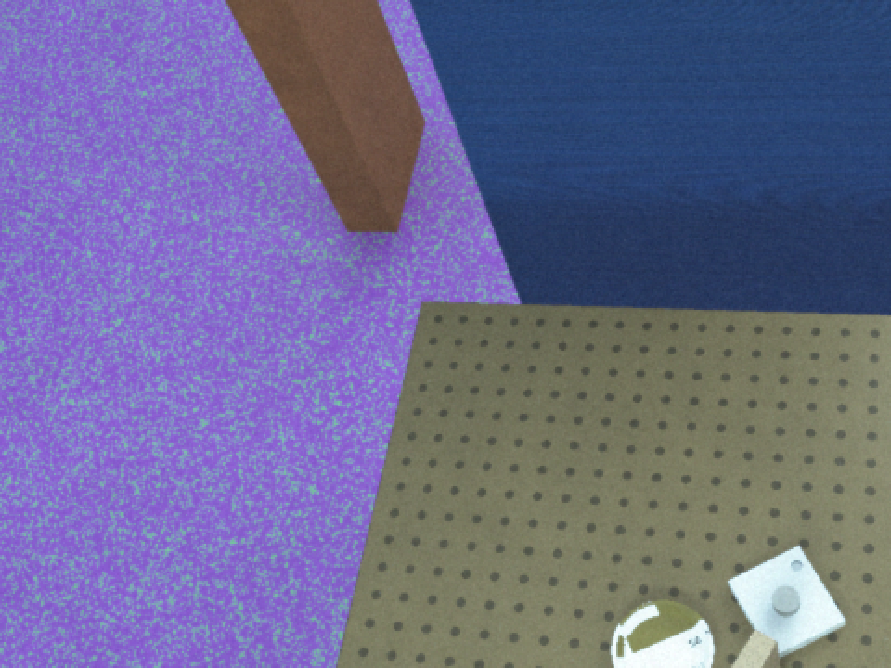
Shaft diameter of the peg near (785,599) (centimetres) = 2.2
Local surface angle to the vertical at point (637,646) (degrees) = 90
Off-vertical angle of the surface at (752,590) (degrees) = 90
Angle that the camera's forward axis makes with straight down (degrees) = 35
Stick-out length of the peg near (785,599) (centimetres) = 1.0
